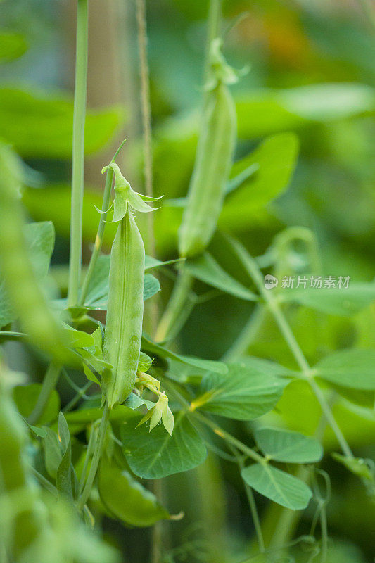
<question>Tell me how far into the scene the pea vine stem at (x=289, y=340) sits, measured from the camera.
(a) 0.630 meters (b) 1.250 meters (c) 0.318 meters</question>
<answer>c</answer>
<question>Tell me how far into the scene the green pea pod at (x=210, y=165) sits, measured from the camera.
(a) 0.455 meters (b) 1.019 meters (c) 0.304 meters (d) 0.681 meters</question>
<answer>c</answer>
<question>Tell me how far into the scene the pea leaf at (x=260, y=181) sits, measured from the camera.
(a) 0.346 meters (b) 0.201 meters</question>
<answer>a</answer>
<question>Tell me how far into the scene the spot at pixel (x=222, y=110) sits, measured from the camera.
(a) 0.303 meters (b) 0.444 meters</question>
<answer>a</answer>
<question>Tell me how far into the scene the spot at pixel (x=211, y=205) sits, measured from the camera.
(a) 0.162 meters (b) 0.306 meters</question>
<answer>b</answer>
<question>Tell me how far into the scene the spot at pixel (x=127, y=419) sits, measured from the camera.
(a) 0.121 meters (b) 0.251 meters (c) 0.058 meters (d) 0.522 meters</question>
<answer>b</answer>
